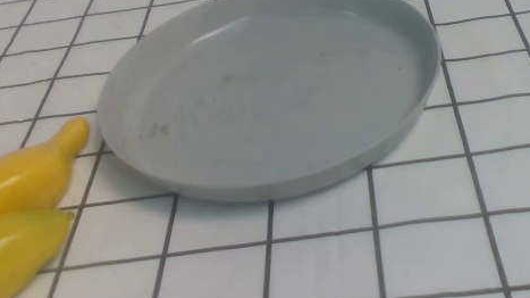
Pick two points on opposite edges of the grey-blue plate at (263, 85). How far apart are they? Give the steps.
Physical span ≈ 18.7 cm
Opposite edges: (97, 115), (439, 71)
Span in the image = √((439 - 97)² + (115 - 71)²) = 345 px
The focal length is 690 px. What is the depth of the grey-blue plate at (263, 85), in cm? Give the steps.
Depth = focal length × physical span / span in the image = 690 × 18.7 / 345 = 37.4 cm
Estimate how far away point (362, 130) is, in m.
0.357
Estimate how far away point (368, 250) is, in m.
0.300
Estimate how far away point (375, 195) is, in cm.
32.5
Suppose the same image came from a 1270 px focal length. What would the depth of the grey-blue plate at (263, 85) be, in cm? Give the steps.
Depth = focal length × physical span / span in the image = 1270 × 18.7 / 345 = 68.8 cm
